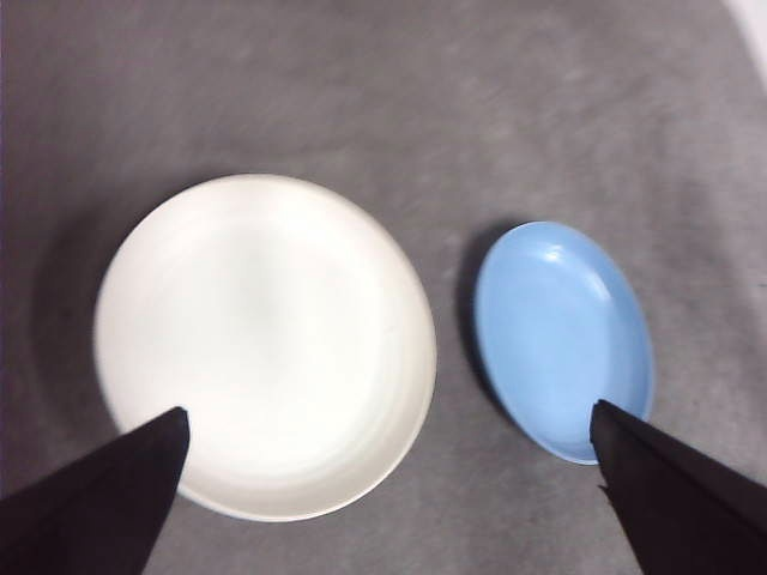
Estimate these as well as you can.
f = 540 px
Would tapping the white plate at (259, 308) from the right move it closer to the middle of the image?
No
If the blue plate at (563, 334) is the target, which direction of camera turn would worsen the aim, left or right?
Left
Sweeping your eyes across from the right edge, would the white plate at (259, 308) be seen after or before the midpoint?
After
